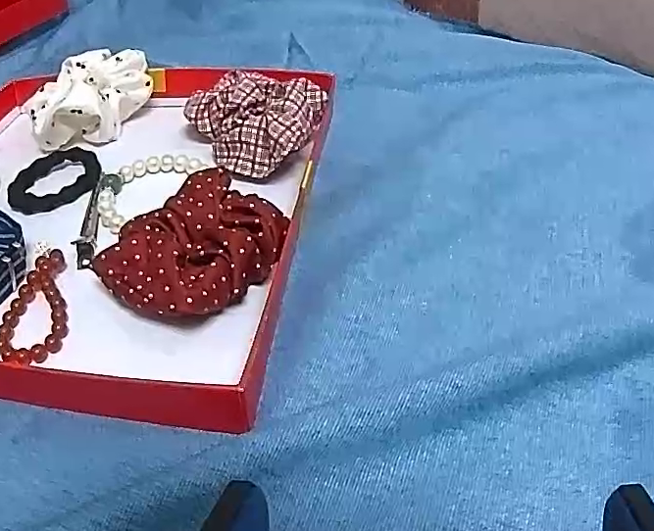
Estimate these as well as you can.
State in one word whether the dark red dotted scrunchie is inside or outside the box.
Inside
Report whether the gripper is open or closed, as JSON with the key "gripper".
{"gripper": "open"}
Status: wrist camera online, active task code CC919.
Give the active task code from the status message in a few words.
Task code CC919
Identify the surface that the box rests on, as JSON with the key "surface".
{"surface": "blue cloth"}
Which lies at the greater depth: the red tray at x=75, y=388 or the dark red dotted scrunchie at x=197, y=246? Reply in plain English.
I think the dark red dotted scrunchie.
